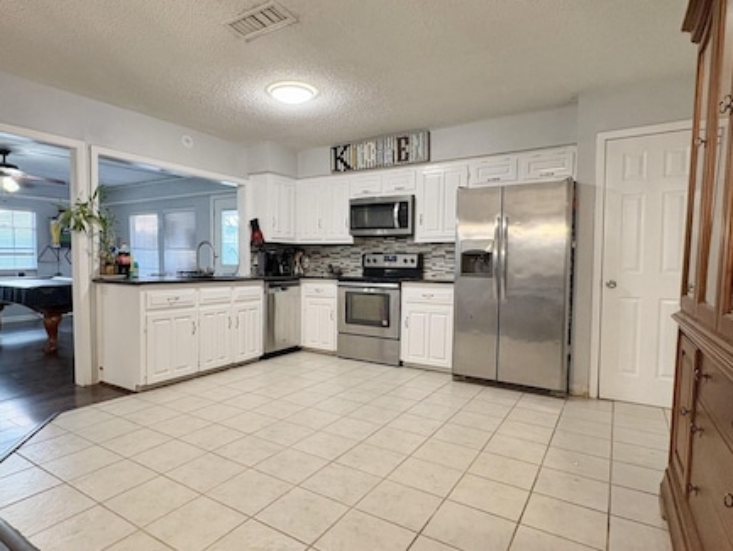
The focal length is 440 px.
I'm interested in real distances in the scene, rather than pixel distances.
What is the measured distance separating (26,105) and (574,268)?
460 centimetres

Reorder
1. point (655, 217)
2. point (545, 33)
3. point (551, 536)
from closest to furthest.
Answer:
point (551, 536) → point (545, 33) → point (655, 217)

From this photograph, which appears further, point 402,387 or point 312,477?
point 402,387

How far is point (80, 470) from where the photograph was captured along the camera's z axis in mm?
2182

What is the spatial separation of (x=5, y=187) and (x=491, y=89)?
5383mm

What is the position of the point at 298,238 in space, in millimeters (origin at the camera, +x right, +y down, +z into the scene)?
(-885, -471, 5491)

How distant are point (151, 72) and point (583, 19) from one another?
2.83 m

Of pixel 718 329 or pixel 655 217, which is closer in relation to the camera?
pixel 718 329

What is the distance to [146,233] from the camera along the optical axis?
8.01 m

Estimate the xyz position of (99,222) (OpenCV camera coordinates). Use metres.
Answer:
(-2.34, -0.46, 3.61)

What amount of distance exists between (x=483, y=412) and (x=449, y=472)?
3.51 feet

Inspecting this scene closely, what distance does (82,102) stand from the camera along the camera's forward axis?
3.53 m

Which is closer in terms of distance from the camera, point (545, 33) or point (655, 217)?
point (545, 33)

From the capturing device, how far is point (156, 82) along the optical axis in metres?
3.26

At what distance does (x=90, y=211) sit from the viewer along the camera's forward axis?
3.53 metres

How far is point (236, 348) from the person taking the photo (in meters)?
4.44

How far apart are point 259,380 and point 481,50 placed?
3.19m

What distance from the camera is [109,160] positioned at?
3.92 meters

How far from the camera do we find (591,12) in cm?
257

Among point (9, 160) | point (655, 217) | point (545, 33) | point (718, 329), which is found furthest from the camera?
point (9, 160)

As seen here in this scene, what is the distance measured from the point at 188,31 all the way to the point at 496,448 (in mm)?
3109

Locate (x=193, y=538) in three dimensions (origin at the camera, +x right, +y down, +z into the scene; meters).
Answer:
(-0.71, 1.07, 1.72)

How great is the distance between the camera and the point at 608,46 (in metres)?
2.98
